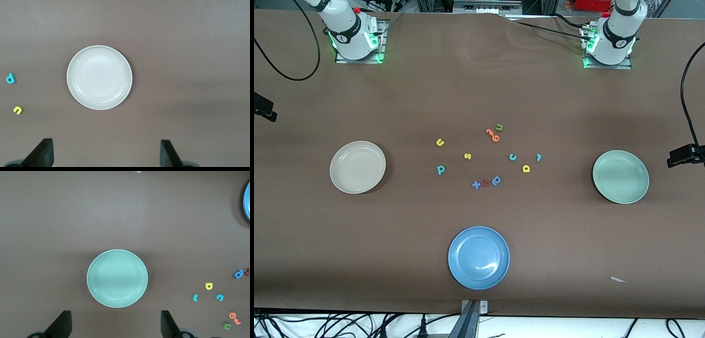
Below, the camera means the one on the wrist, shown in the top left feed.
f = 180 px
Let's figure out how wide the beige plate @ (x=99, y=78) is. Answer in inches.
The real width of the beige plate @ (x=99, y=78) is roughly 7.9 inches.
